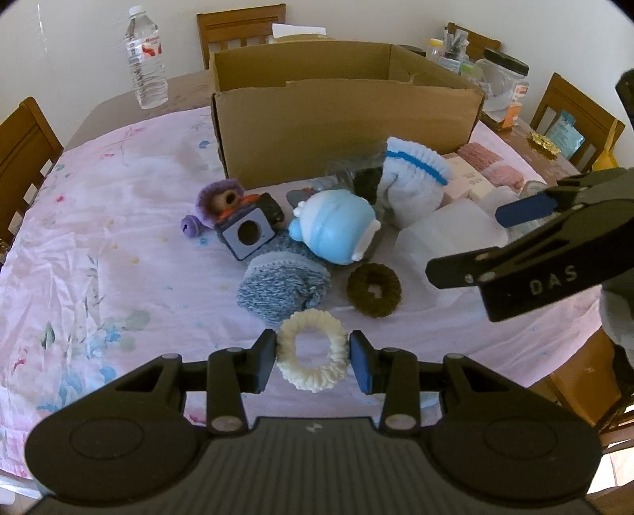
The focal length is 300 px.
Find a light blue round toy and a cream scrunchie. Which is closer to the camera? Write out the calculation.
Light blue round toy: pixel (337, 224), depth: about 16.6 cm
Cream scrunchie: pixel (316, 380), depth: about 13.8 cm
Compare the depths: 13.8 < 16.6
Closer: cream scrunchie
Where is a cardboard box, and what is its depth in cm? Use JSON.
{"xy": [293, 108], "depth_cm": 22.3}
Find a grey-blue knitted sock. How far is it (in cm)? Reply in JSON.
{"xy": [287, 279], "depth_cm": 16.9}
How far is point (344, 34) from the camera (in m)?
1.10
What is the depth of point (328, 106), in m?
0.23
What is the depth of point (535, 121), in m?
0.84
